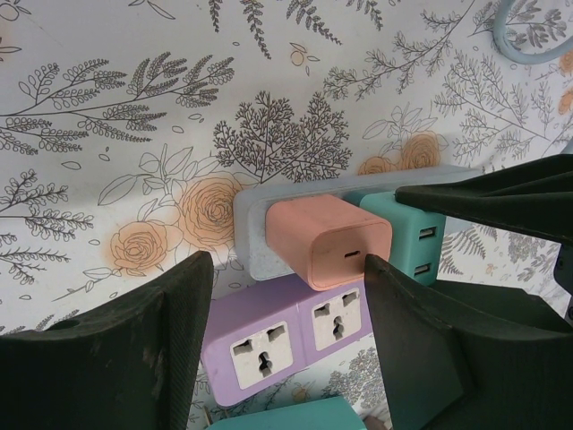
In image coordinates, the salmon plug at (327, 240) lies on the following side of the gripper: right.
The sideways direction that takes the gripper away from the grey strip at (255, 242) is right.
